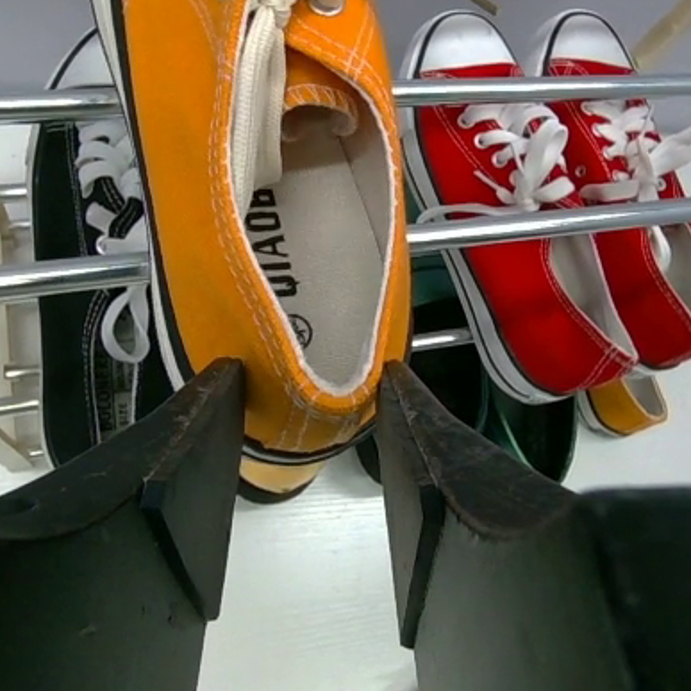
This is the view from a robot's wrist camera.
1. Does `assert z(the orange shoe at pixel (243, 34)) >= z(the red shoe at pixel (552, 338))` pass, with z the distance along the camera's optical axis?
No
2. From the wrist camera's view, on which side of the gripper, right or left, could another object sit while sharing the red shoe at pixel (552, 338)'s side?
Right
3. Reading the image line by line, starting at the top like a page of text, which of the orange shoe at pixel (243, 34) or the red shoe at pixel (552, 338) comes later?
The red shoe
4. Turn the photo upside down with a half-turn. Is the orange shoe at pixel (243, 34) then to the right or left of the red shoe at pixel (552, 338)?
Right
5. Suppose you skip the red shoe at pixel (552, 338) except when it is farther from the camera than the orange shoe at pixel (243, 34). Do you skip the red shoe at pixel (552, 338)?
No
